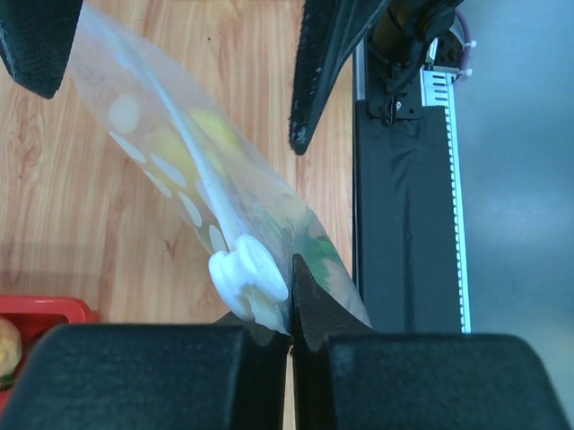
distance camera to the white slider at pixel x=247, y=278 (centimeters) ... 8
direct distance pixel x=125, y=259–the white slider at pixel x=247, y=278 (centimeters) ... 34
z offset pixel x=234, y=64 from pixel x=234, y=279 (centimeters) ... 35
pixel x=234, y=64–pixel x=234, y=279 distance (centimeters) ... 41
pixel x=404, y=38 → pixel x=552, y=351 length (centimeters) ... 41
